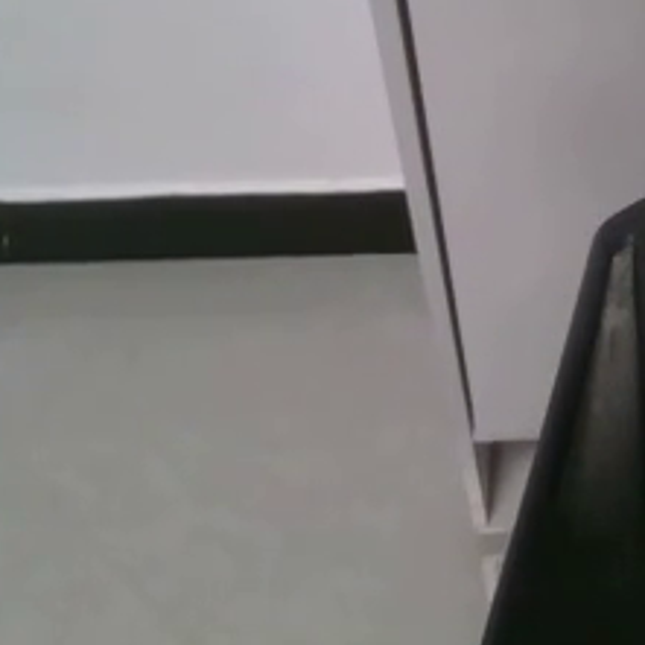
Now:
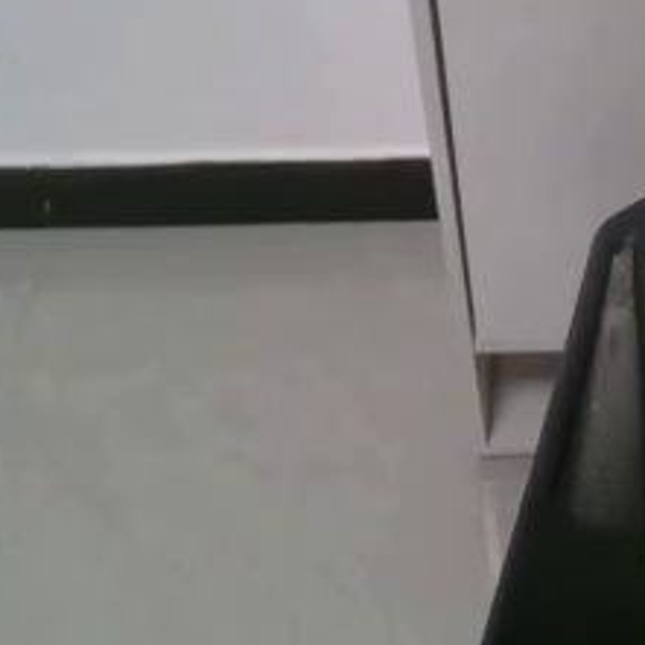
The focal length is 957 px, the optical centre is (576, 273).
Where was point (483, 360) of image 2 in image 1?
[482, 447]
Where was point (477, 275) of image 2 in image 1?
[467, 371]
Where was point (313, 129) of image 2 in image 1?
[292, 161]
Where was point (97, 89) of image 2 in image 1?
[49, 119]
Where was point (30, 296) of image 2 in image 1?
out of view
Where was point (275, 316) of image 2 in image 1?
[253, 367]
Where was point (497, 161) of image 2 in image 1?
[488, 258]
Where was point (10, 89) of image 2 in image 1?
out of view
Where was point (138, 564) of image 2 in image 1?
out of view
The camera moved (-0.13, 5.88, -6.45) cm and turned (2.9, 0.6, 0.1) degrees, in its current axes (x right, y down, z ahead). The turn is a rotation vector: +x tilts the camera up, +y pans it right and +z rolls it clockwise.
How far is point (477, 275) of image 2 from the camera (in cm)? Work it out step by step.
Match in image 1: (467, 371)
Lens distortion: small
With the camera's turn undone = (467, 371) rotated by (-2.9, -0.6, -0.1) degrees = (456, 421)
Disparity in y = 421 - 275 = 146 px
Pixels from centre = 421 - 273 = 148 px
Depth = (focal length × move down - pixels from centre × move ahead) / disparity = (957 × 5.88 - 148 × (-6.45)) / 146 = (5627.16 - (-954.6)) / 146 = 6581.76 / 146 = 45.1 cm
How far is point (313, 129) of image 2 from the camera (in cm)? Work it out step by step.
Match in image 1: (292, 161)
Lens distortion: small
With the camera's turn undone = (292, 161) rotated by (-2.9, -0.6, -0.1) degrees = (282, 210)
Disparity in y = 210 - 129 = 81 px
Pixels from centre = 210 - 273 = -63 px
Depth = (focal length × move down - pixels from centre × move ahead) / disparity = (957 × 5.88 - (-63) × (-6.45)) / 81 = (5627.16 - 406.35) / 81 = 5220.81 / 81 = 64.5 cm
